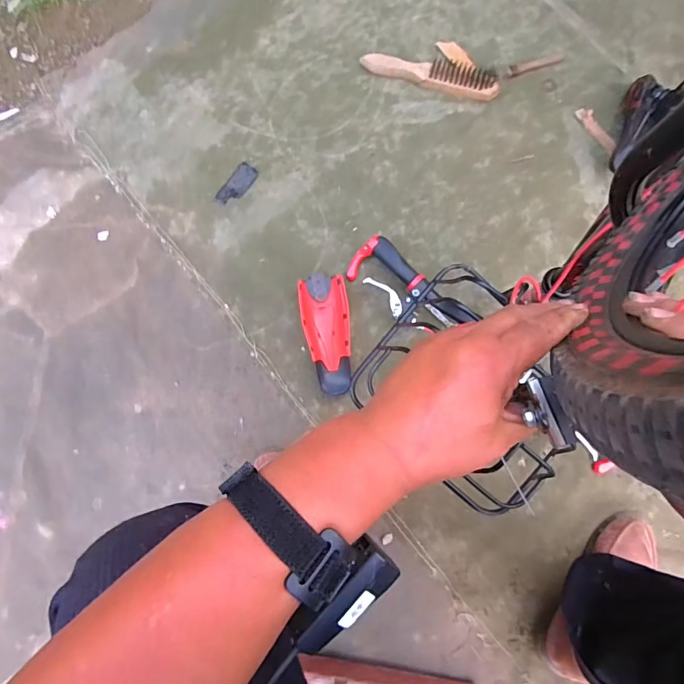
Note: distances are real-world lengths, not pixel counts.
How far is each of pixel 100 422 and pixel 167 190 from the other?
1.368 ft

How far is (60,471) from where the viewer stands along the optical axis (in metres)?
0.711

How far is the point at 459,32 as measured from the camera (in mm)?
867

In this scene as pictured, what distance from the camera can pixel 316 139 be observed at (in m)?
0.812

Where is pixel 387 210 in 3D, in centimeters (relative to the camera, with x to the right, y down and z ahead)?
(8.2, -23.4, 79.5)

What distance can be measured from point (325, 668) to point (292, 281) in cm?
60.8

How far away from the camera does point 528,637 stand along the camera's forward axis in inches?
27.04

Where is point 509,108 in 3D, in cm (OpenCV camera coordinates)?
(31.3, -43.9, 84.4)

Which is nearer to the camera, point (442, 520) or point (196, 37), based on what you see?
point (442, 520)

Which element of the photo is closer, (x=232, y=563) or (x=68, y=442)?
(x=232, y=563)

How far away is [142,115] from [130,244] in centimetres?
24.3

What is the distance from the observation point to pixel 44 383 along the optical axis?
0.736 metres

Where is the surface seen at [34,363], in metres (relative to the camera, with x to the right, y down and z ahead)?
(-0.516, 0.036, 0.737)

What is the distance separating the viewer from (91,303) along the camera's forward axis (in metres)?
0.752

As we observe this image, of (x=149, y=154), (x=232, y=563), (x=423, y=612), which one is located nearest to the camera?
(x=232, y=563)

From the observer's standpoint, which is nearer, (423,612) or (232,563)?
(232,563)

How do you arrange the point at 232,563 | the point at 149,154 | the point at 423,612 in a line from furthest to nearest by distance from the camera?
the point at 149,154
the point at 423,612
the point at 232,563

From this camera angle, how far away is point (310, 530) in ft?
0.726

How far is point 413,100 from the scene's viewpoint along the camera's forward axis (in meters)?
0.844

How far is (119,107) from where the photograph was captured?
2.647 feet

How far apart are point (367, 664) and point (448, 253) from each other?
68.2 centimetres

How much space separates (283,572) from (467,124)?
0.848 metres

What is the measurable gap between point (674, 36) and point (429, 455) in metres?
1.129
